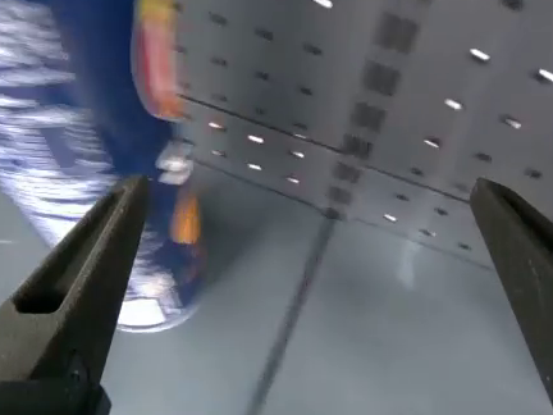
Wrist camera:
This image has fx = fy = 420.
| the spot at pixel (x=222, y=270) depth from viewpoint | 253 millimeters. |
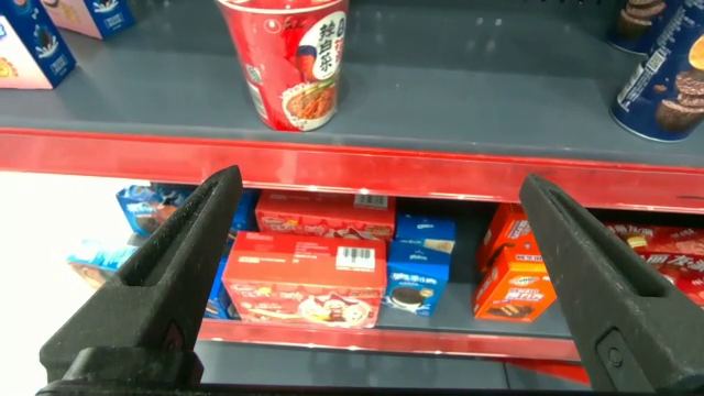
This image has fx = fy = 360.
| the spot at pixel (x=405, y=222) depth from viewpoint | 596 millimeters. |
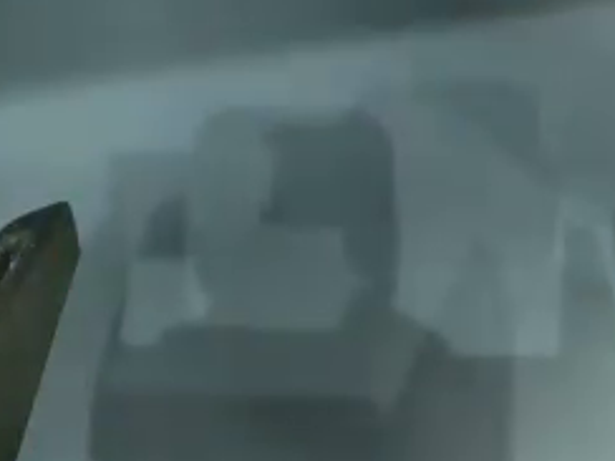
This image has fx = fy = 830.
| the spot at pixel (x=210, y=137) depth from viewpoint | 194 millimeters. |
